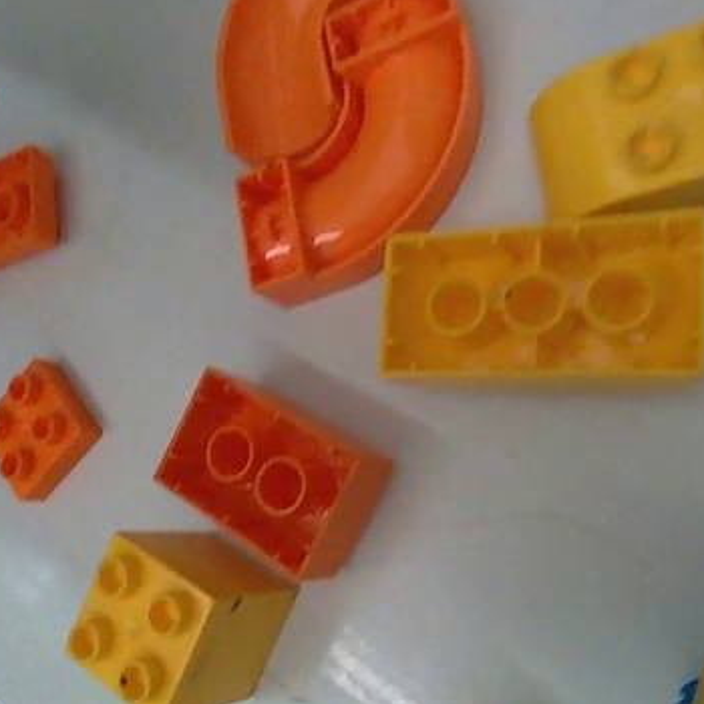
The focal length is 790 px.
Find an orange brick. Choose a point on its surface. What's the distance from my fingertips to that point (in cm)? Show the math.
Where the fingertips would meet: pixel (303, 692), depth ~ 9.4 cm
Orange brick: pixel (39, 429), depth ~ 23.3 cm
Forward = object depth - fingertip depth = 23.3 - 9.4 = 13.9 cm
Right of the fingertips ~ -7.6 cm
Down from the fingertips ~ -2.8 cm
Distance = sqrt(forward**2 + right**2 + down**2) = sqrt(13.9**2 + (-7.6)**2 + (-2.8)**2) = 16.1 cm
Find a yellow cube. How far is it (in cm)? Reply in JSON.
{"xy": [178, 630], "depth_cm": 16.5}
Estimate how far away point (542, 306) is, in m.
0.16
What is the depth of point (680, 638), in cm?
15.7
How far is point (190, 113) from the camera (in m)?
0.24
